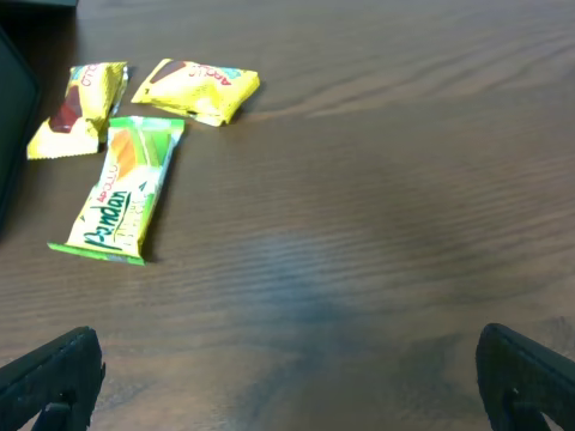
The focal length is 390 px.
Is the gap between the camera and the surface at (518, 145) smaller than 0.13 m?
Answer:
no
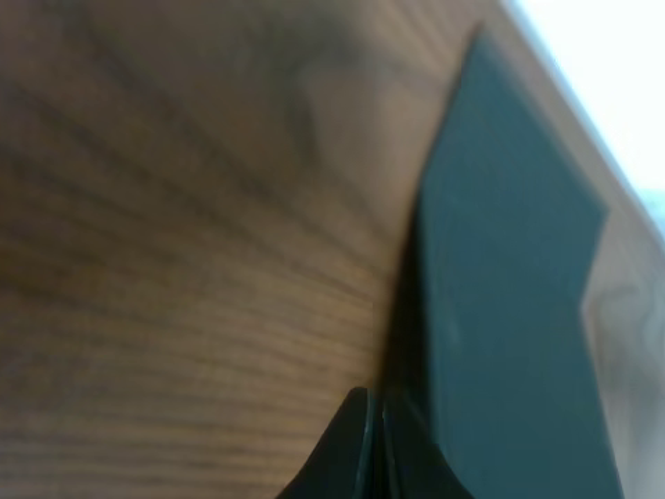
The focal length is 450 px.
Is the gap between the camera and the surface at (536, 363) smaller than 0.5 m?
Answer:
yes
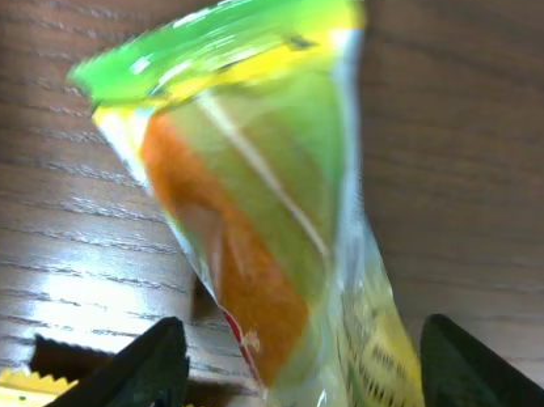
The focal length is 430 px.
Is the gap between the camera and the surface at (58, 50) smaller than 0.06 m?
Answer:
no
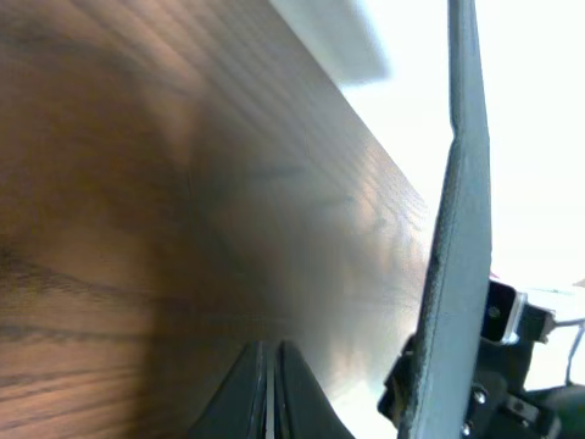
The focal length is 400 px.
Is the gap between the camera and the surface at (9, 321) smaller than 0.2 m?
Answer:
yes
